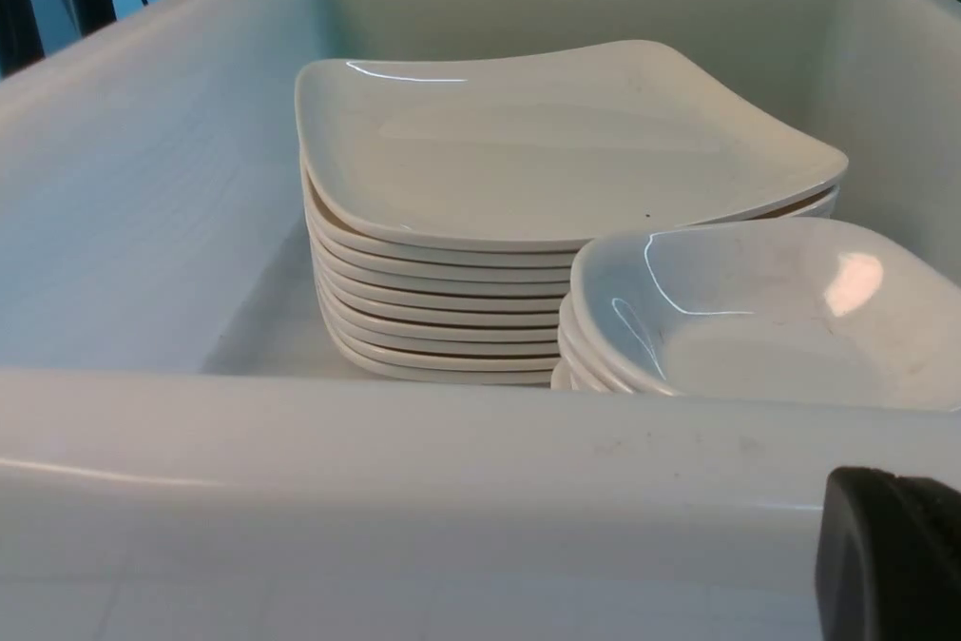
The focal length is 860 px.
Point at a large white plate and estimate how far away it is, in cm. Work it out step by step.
Location: (540, 152)
Opposite edges: (307, 164), (800, 132)
Size in the image = √((800 - 307)² + (164 - 132)²) = 494 px
Actual size ≈ 24.5 cm
Distance = focal length · actual size / size in the image = 860 · 24.5 / 494 = 42.7 cm
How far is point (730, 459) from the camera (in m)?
0.140
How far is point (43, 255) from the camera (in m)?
0.299
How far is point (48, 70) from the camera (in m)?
0.319
